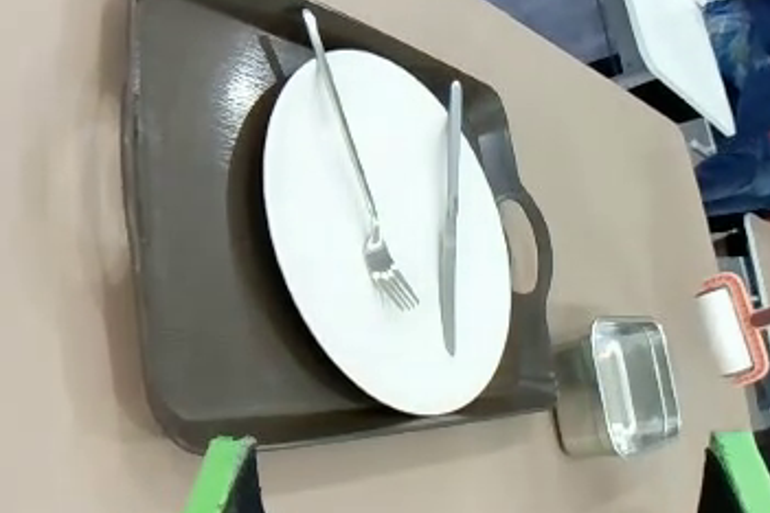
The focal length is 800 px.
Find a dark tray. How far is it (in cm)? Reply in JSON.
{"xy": [233, 362], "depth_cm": 41.0}
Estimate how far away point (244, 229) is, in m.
0.444
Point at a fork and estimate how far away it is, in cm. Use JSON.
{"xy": [389, 281], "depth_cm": 52.1}
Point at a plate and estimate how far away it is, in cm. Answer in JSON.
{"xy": [382, 347], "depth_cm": 50.1}
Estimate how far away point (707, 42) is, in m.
1.766
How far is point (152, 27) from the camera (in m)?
0.421
